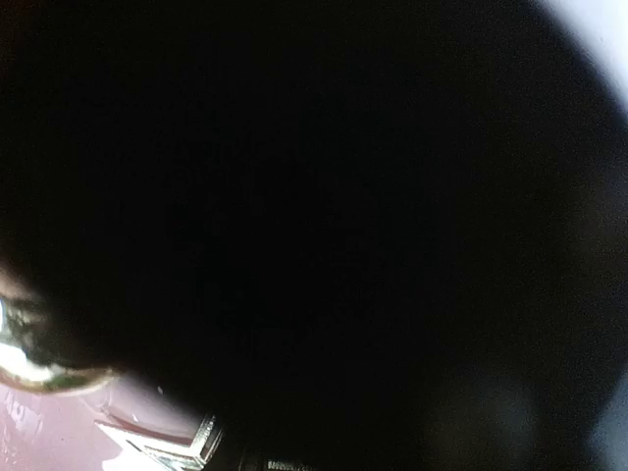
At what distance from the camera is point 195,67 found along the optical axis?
8.2cm

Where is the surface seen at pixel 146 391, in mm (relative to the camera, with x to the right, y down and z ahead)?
(-51, 49, 91)

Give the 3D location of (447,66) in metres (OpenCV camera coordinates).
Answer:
(0.041, -0.050, 0.085)

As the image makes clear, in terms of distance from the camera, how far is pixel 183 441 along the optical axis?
0.095m

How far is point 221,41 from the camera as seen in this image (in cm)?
8.1

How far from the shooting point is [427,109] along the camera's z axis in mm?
87

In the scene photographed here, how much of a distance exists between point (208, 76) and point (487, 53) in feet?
0.273

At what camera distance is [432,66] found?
85mm

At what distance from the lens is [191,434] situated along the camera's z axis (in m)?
0.094

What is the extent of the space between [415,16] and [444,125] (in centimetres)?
3.5

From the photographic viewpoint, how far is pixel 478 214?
93 millimetres

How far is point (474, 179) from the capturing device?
9.1 centimetres

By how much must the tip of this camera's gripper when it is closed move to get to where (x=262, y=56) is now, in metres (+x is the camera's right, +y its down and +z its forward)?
(-0.012, -0.101, -0.010)

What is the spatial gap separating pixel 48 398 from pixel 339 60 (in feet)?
0.508

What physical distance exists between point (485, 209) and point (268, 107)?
2.75 inches

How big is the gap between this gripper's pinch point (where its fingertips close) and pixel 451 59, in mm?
113

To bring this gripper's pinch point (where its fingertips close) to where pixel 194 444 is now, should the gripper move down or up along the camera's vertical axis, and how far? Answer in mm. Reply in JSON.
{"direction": "down", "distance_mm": 18}

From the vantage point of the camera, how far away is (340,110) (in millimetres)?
86

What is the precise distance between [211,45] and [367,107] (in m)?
0.047

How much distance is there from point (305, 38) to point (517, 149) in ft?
0.237

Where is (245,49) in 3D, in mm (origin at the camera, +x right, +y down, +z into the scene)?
(-17, -52, 83)
